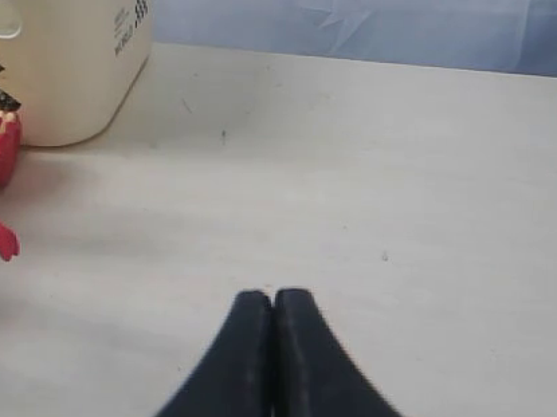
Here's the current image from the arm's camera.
Q1. Judging from the image, how far is the point at 422,301 from the point at 199,74, in inches?
A1. About 13.1 inches.

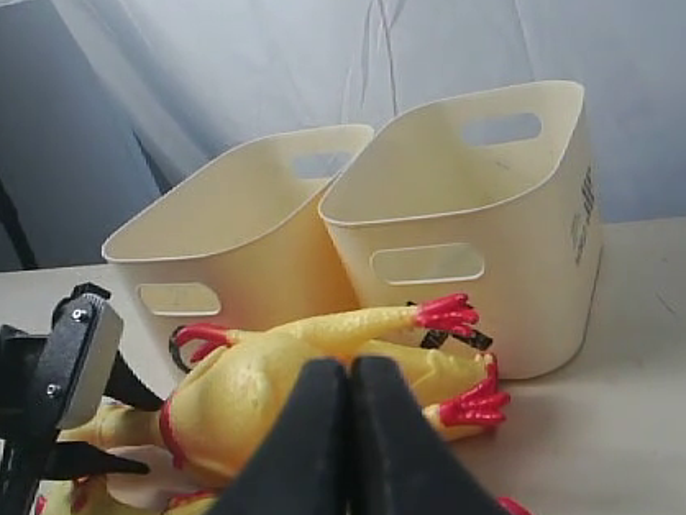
Q2. Judging from the image, how far is the point at 235,422 from the point at 493,294, in inches?
A2. About 7.4 inches.

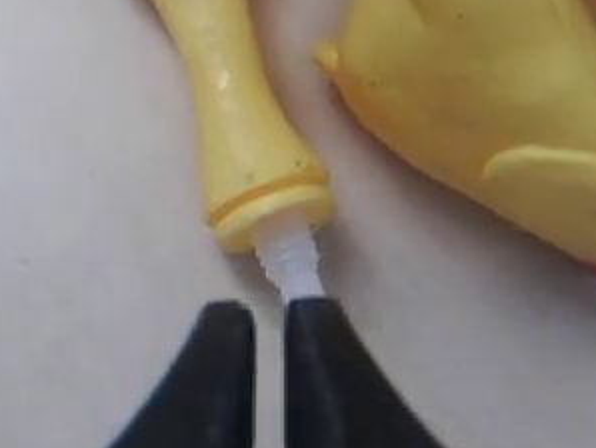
Q3. Judging from the image, how far is the tube seen at 291,267 from the point at 569,145, in inches?
A3. About 3.4 inches.

